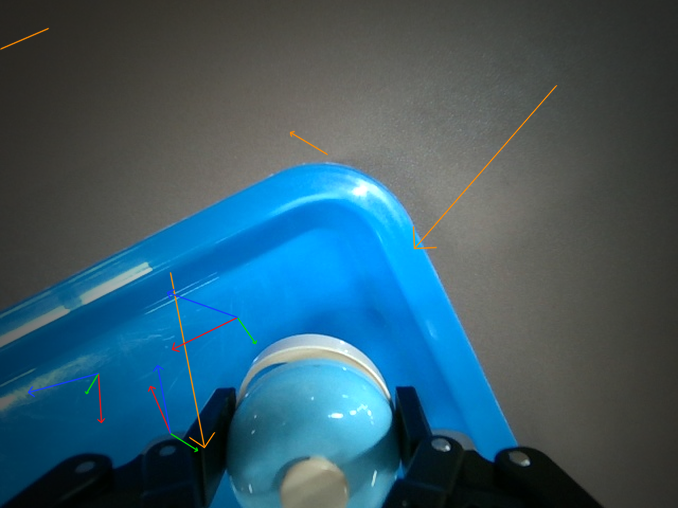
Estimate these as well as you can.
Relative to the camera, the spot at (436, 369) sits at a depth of 16.0 cm.
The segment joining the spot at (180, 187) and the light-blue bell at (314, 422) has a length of 11.8 cm.
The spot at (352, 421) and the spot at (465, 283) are 9.1 cm apart.
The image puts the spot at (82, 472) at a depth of 10.1 cm.
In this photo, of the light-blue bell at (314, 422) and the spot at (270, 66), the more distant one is the spot at (270, 66).
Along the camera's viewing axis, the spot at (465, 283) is 18.6 cm out.
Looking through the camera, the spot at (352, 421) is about 12.3 cm away.
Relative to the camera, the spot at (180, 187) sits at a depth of 18.1 cm.
